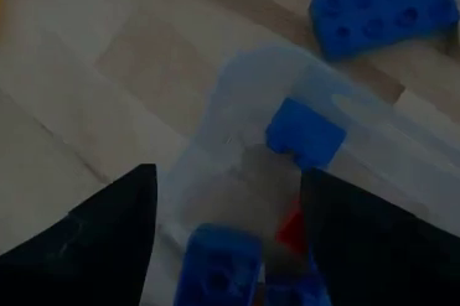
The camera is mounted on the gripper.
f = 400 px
1. Camera-to-blue block at (392, 9) range?
about 0.196 metres
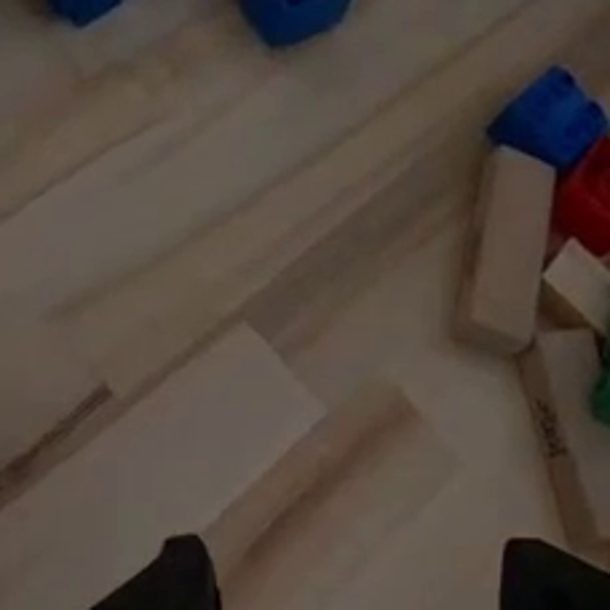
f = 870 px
2. Camera-to-tan wooden block at (512, 236) range?
about 0.314 metres
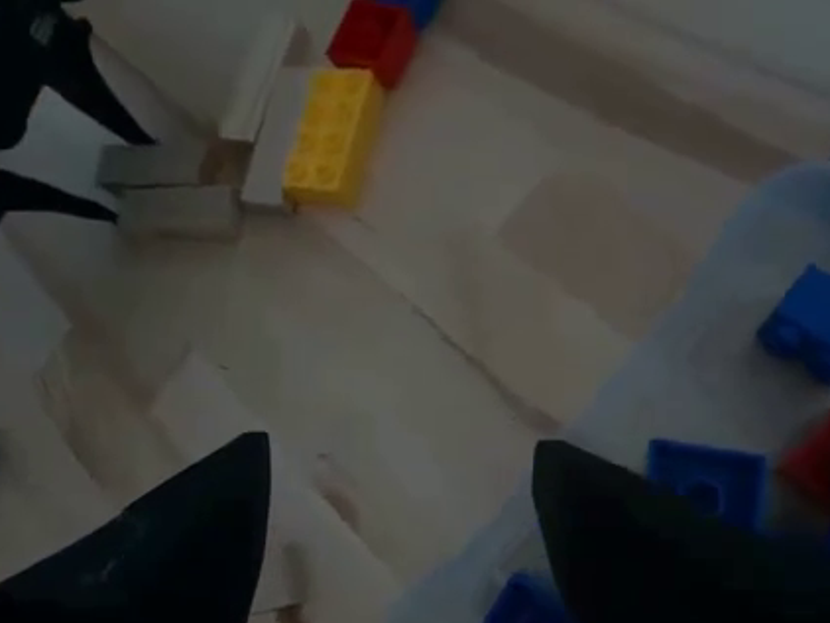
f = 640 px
3. Camera-to-yellow brick range?
about 0.304 metres
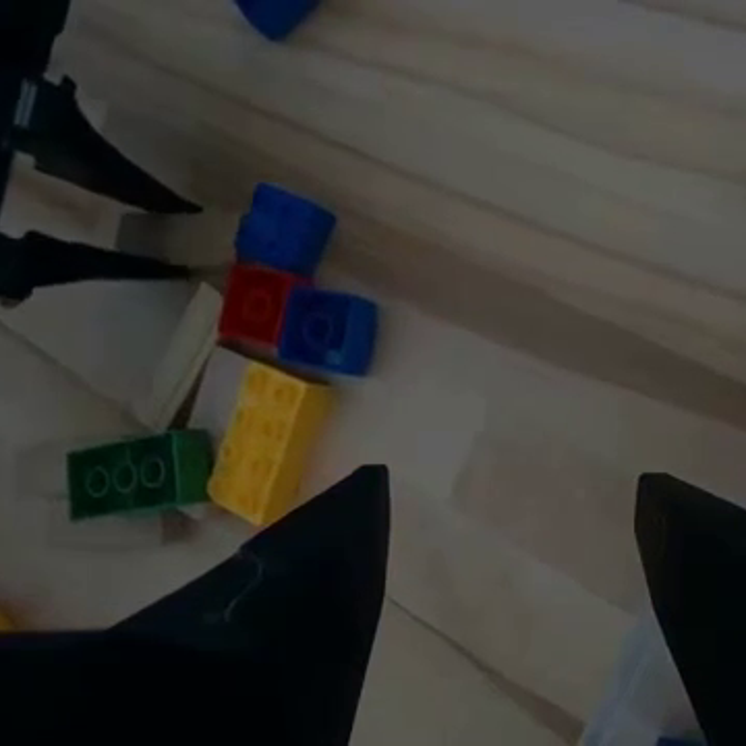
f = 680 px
4. Camera-to-green brick range?
about 0.286 metres
